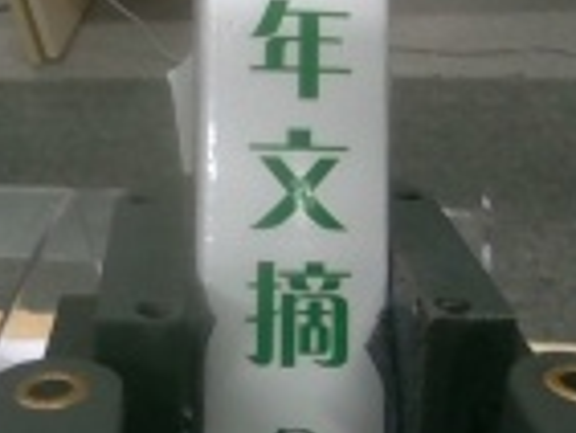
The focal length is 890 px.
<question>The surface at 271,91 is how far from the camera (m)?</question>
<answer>0.085m</answer>
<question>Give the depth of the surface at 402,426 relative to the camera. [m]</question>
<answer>0.084m</answer>
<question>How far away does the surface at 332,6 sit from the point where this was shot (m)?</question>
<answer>0.086m</answer>
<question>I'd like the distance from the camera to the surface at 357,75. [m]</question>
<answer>0.087m</answer>
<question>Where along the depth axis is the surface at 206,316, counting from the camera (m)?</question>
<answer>0.082m</answer>
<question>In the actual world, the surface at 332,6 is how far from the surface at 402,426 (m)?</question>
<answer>0.040m</answer>
